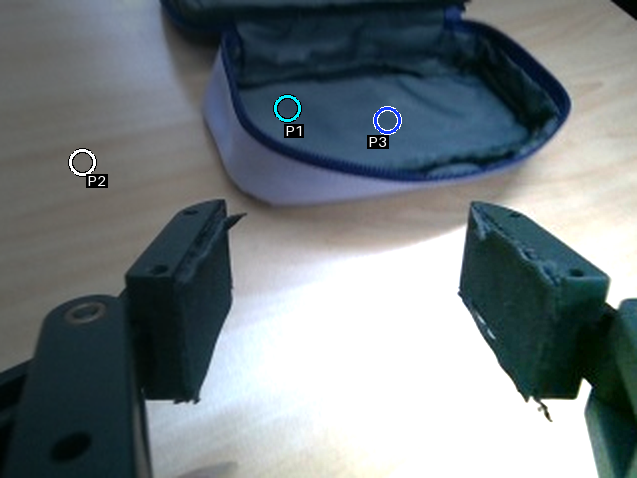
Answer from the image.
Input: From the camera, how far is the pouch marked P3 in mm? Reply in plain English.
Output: The camera is 275 millimeters from the pouch marked P3.
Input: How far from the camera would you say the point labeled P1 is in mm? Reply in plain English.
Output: The depth is 257 millimeters.
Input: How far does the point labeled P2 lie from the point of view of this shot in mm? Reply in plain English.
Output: The depth is 219 millimeters.
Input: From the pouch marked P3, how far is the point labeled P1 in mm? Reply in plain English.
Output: 65 millimeters
